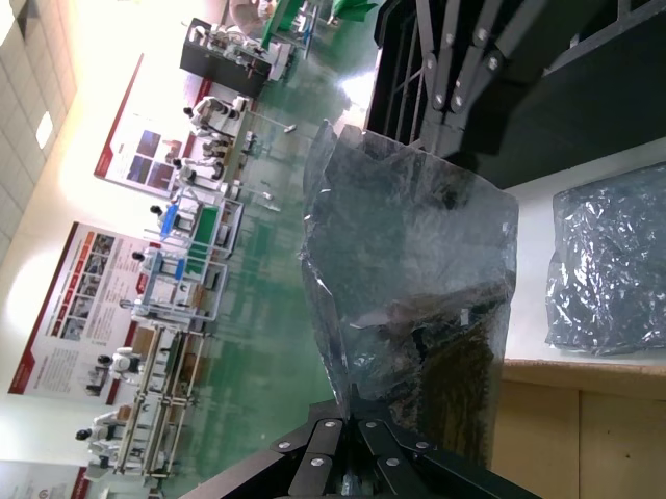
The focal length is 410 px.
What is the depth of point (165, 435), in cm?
572.7
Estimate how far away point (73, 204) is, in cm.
631.6
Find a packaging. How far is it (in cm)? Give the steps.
Location: (607, 272)
Endpoints: (606, 179), (606, 355)
Apparent size = 355 - 179 = 176 px
Physical size ~ 17.5 cm
Depth = focal length * physical size / apparent size = 410 * 17.5 / 176 = 40.8 cm
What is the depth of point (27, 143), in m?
5.65
